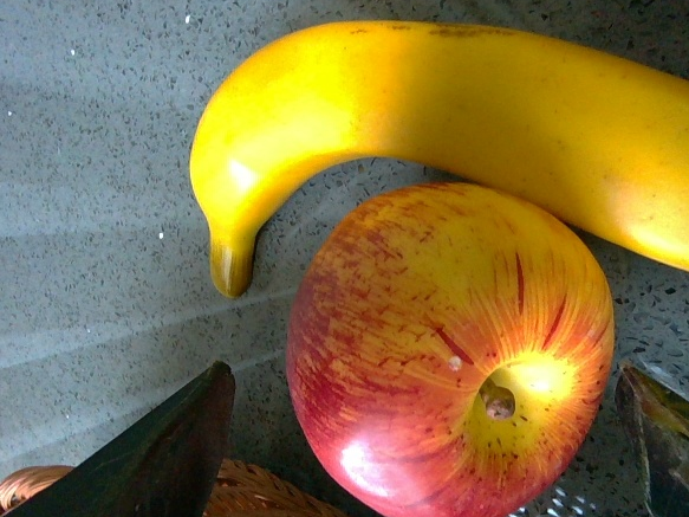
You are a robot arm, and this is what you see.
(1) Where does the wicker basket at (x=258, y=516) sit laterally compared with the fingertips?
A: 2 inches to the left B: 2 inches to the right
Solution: A
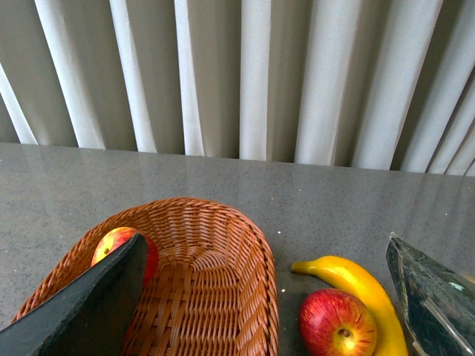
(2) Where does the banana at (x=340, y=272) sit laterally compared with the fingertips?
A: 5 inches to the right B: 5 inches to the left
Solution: A
